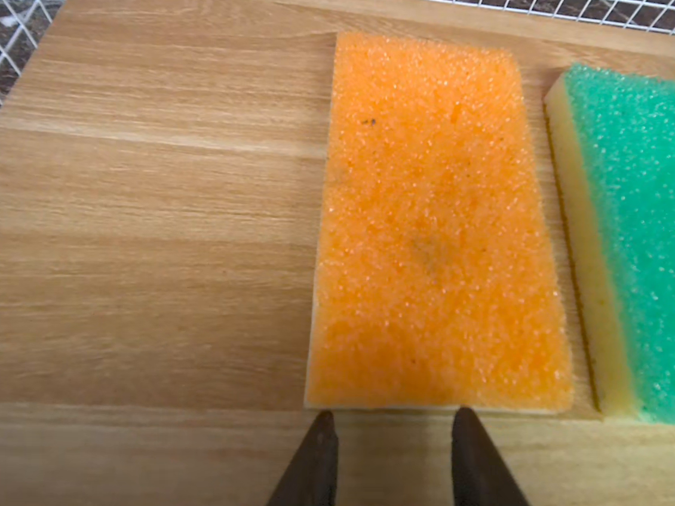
Estimate the physical length of the orange foam sponge from the picture. -> Approximately 11.7 centimeters.
Set the gripper width for the orange foam sponge: how wide is it? -> About 6.7 centimeters across.
How far is the bottom board from where the picture was taken? -> 10.6 centimeters or so.
